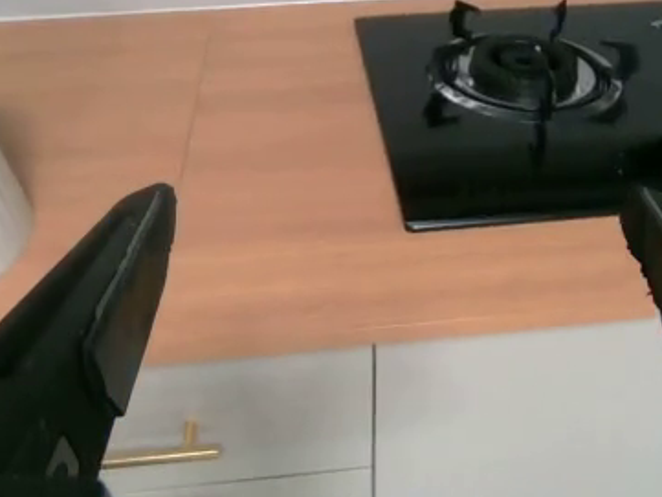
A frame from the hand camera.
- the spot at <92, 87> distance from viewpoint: 0.68m
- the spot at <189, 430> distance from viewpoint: 0.51m
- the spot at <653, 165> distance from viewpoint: 0.53m
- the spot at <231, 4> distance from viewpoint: 0.82m
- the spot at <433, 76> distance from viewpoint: 0.65m
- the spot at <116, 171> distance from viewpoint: 0.56m
